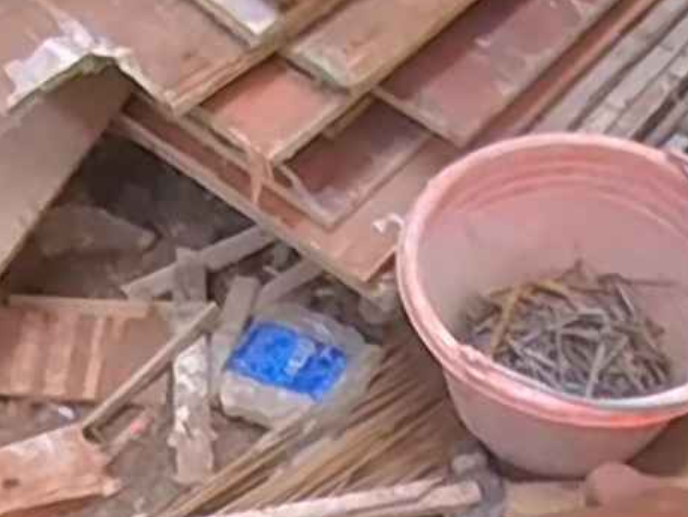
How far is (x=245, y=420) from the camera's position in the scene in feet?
3.141

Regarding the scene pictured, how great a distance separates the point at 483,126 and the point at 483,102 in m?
0.022

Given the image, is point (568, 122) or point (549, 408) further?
point (568, 122)

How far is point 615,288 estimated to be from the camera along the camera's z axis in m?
0.947

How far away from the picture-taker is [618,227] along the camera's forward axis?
924 mm

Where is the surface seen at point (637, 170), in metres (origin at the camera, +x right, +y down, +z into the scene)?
(0.225, -0.068, 0.888)

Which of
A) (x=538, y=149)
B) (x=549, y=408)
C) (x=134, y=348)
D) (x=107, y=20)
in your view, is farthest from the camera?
(x=134, y=348)

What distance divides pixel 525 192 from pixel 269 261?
0.253 metres

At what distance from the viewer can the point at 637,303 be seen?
93.4cm

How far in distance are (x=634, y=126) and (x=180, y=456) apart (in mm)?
479

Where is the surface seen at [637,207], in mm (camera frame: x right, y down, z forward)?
(229, -40, 903)

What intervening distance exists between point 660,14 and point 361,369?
40.8 centimetres

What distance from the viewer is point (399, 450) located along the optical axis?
0.898m

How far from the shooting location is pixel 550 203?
93.5 centimetres

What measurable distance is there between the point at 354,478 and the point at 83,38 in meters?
0.374

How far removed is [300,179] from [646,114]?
1.099 ft

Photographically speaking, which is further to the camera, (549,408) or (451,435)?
(451,435)

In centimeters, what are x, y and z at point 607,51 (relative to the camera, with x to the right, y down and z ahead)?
(22.3, -17.5, 98.1)

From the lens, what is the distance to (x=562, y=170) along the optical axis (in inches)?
35.72

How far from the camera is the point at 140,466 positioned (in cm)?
94.5

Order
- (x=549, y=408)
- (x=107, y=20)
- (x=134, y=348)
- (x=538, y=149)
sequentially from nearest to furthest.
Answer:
1. (x=549, y=408)
2. (x=107, y=20)
3. (x=538, y=149)
4. (x=134, y=348)

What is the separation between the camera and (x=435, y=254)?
925mm

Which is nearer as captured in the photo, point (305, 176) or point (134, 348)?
point (305, 176)
